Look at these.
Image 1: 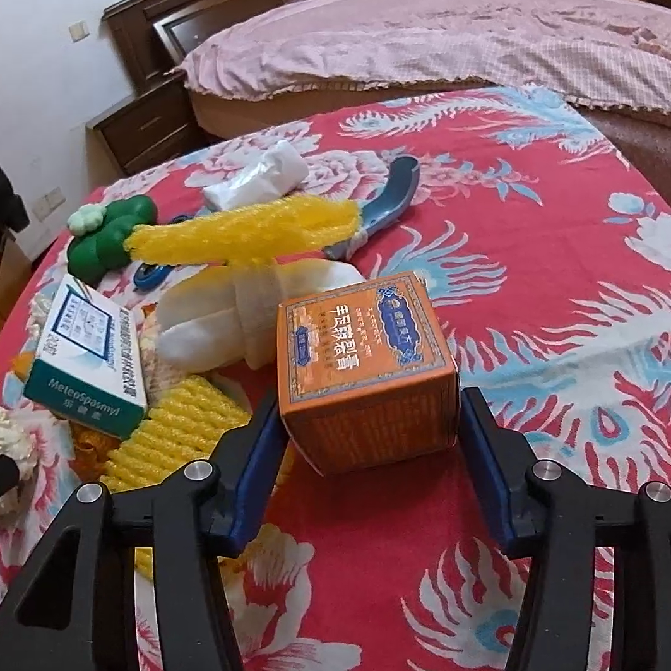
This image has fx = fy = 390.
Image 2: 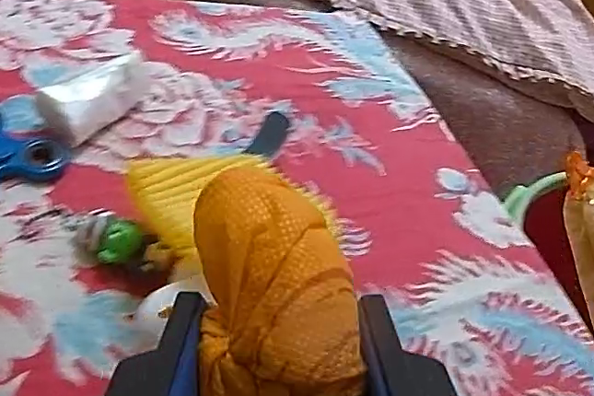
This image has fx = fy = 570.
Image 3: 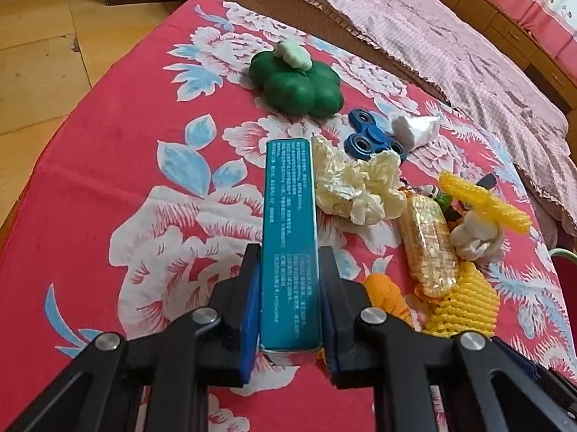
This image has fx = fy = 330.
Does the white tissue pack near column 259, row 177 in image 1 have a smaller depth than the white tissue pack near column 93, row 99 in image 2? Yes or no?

yes

